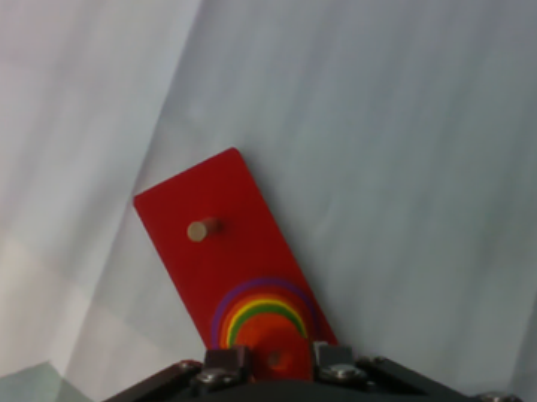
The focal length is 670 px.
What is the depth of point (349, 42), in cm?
35.8
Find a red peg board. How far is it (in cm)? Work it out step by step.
Location: (242, 258)
Edge pixels: (180, 297), (285, 243)
Size in the image = √((285 − 180)² + (297 − 243)²) = 118 px
Actual size ≈ 5.8 cm
Depth = focal length × actual size ÷ size in the image = 670 × 5.8 ÷ 118 = 32.9 cm
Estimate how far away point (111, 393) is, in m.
0.34
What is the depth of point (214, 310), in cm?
33.3
